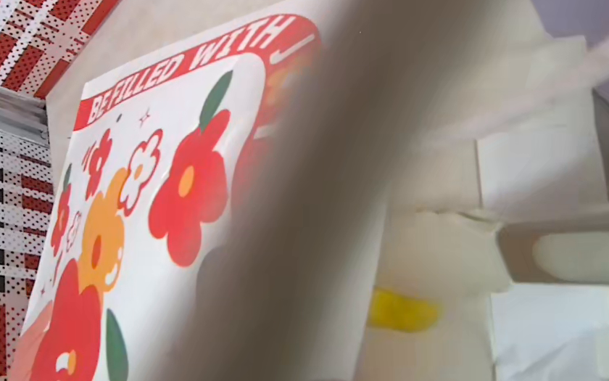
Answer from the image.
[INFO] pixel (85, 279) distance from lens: 0.167 m
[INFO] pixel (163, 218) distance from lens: 0.138 m
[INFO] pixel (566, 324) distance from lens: 0.225 m
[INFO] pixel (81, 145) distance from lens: 0.222 m
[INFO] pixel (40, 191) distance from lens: 0.618 m
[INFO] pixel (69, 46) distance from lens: 0.620 m
